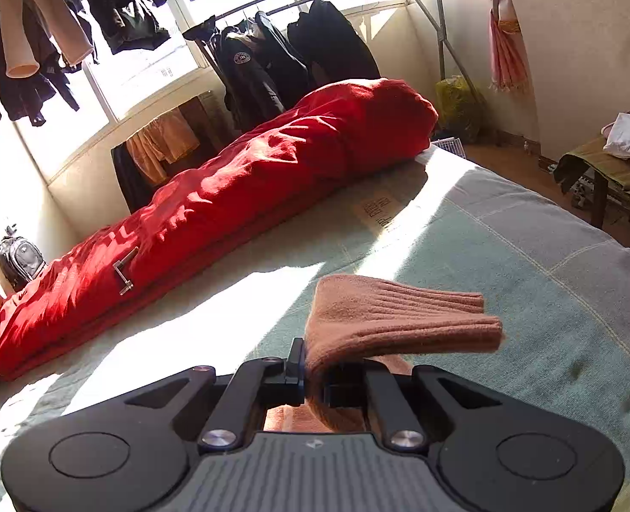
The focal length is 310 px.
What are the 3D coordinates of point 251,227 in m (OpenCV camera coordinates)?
(-0.125, -0.057, 0.618)

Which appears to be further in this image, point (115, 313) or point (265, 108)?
point (265, 108)

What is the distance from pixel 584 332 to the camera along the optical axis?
21.6cm

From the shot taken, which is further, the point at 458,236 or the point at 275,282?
the point at 275,282

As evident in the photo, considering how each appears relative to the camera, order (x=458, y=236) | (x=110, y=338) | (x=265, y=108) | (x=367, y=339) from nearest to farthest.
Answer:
1. (x=367, y=339)
2. (x=458, y=236)
3. (x=110, y=338)
4. (x=265, y=108)

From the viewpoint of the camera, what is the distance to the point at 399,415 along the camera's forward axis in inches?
2.48

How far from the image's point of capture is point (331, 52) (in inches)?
57.42

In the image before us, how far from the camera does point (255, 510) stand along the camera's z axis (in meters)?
0.037

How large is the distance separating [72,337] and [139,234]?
1.097 feet

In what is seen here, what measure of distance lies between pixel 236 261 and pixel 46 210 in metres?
2.312

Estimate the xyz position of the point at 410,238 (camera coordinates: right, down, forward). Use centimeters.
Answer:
(13.5, -2.6, 43.9)

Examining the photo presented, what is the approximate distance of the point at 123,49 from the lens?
4.108 feet

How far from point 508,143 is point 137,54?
2.538 metres

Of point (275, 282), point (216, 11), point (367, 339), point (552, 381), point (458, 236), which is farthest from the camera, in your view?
point (216, 11)

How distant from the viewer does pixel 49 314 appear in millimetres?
634

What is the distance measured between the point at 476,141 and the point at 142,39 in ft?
6.935

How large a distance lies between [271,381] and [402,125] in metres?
0.614

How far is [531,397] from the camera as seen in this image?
20.1cm

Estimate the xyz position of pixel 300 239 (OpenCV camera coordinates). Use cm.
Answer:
(-2.4, -2.9, 55.1)

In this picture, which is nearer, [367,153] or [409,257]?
[409,257]

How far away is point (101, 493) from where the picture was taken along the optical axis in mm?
34

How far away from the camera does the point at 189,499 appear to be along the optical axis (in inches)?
1.50

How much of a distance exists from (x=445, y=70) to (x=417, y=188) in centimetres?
189.4
